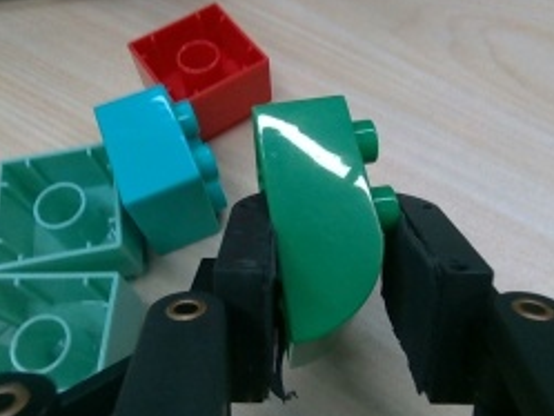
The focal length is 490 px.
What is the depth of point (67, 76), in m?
0.172
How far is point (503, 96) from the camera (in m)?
0.163
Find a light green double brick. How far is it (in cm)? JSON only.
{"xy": [52, 268], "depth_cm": 11.8}
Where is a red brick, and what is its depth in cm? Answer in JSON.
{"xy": [201, 58], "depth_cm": 15.1}
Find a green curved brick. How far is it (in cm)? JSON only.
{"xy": [321, 225], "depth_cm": 8.4}
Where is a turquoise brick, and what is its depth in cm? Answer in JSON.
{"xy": [156, 167], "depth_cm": 11.5}
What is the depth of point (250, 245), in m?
0.078
